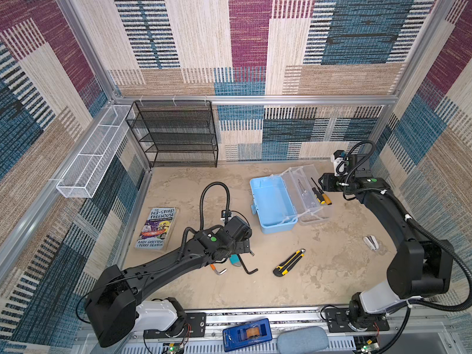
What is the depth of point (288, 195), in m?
1.003
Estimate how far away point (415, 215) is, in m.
0.892
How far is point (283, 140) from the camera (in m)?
1.182
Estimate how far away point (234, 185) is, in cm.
113.3
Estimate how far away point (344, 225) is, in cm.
98.5
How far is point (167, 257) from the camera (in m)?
0.499
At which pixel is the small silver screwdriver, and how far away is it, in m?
(304, 193), 0.951 m
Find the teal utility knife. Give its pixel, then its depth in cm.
(234, 260), 88.5 cm
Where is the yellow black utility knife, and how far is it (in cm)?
(282, 269), 85.4 cm
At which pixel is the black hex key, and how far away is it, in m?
(255, 270), 0.865 m
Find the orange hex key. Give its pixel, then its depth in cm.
(212, 266), 87.2 cm
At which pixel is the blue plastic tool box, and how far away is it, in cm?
(273, 202), 106.5 cm
